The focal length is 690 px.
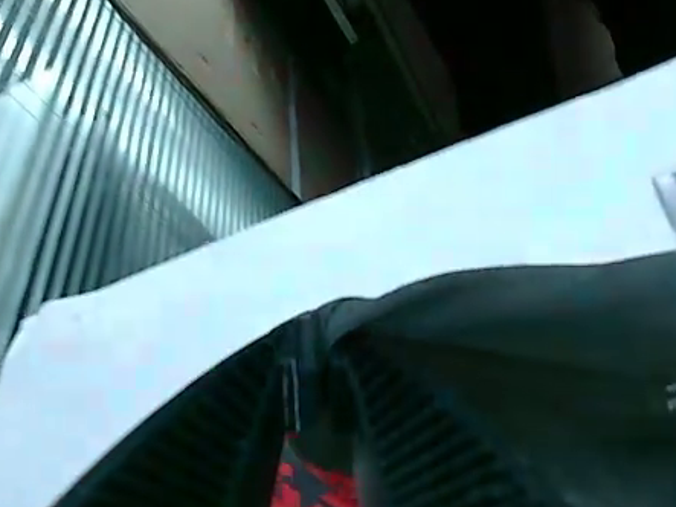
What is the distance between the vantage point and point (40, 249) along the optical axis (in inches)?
33.74

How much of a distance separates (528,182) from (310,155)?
4.051 ft

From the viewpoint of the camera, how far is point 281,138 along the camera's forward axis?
63.23 inches

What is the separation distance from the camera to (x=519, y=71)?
49.71 inches

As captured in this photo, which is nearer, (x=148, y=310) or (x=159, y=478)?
(x=159, y=478)

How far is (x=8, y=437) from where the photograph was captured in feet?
1.986

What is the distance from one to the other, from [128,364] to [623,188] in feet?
1.366

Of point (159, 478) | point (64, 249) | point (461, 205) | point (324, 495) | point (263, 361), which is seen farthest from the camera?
point (64, 249)

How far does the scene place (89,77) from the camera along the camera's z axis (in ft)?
3.560

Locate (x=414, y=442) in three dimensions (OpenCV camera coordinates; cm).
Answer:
(1.1, 2.7, 9.7)

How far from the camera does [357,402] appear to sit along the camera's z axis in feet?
0.361

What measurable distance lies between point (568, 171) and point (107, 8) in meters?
0.979

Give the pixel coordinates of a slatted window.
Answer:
(5, 182)

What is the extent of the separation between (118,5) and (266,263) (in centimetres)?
84.8

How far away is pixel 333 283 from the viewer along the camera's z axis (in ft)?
1.766

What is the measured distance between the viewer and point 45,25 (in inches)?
41.00

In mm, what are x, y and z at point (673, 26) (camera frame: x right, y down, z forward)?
(529, -357, 1071)

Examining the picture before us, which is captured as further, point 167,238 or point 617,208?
point 167,238
